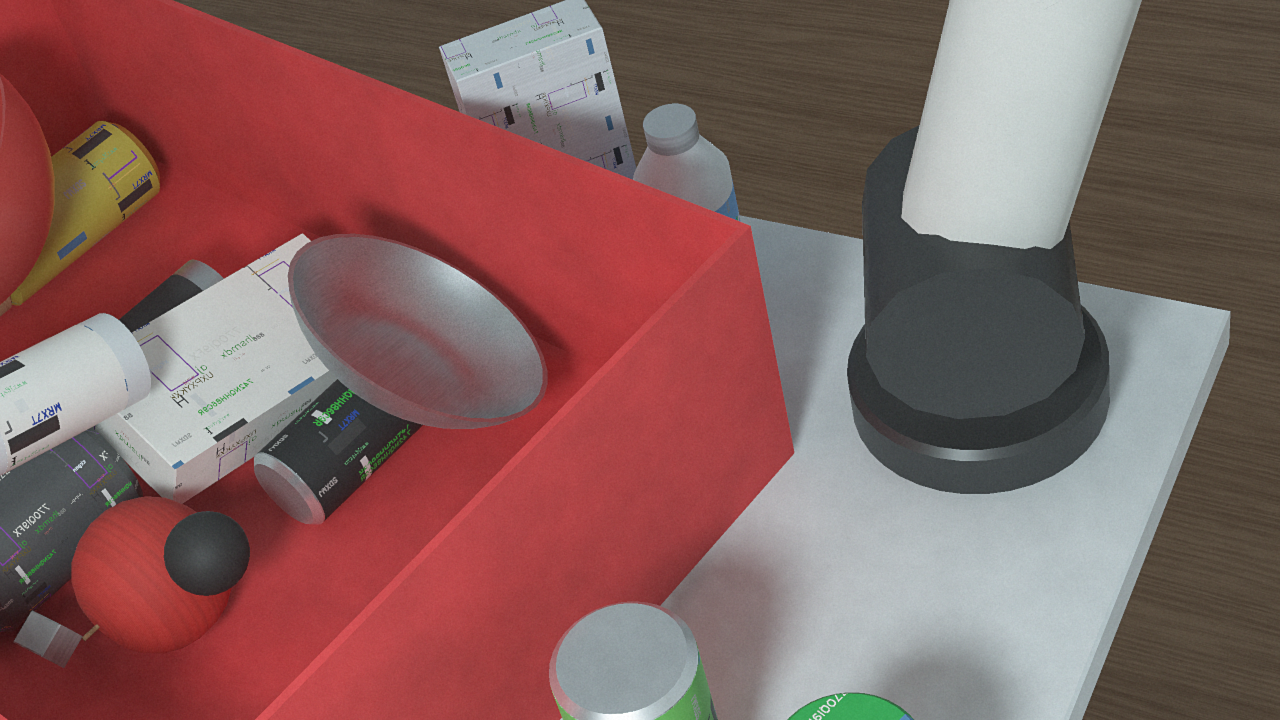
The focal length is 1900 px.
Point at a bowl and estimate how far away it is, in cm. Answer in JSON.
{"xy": [414, 333], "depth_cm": 108.4}
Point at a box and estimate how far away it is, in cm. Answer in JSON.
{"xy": [219, 380], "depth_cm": 106.9}
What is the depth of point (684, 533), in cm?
98.6
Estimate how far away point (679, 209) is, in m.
0.952
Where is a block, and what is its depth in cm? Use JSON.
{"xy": [48, 639], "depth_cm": 97.5}
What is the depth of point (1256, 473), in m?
2.084
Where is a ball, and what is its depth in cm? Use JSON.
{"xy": [206, 553], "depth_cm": 94.6}
